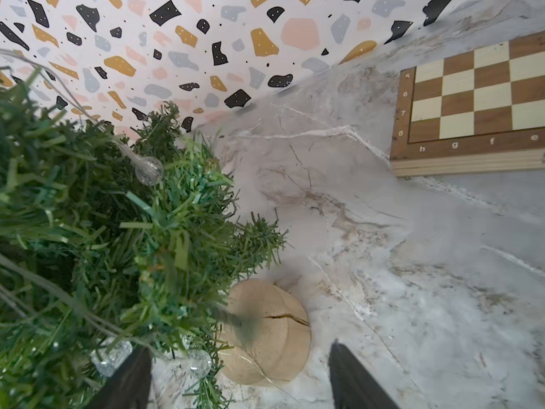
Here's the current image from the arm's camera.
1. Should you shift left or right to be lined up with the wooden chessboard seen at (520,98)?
Right, I think.
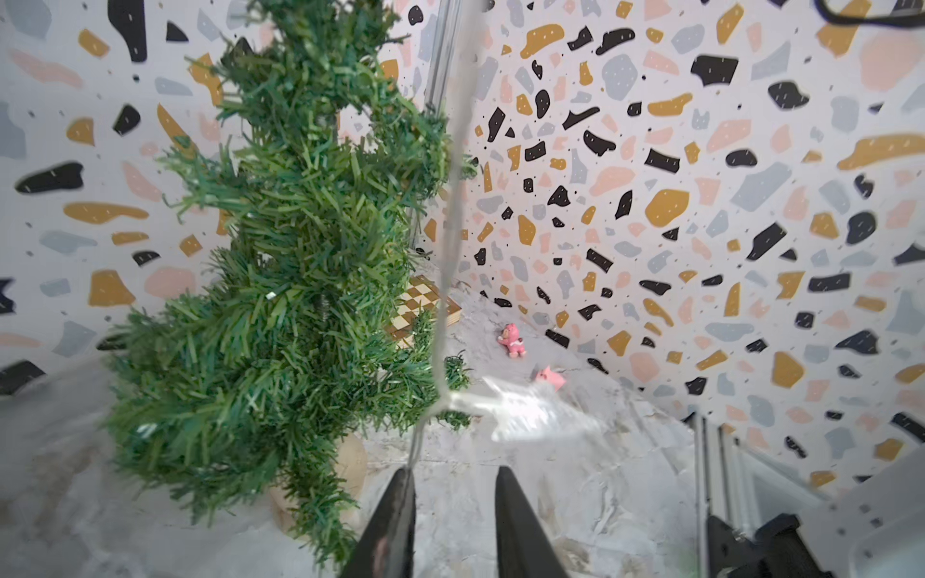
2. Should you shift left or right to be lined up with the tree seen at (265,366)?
Left, I think.
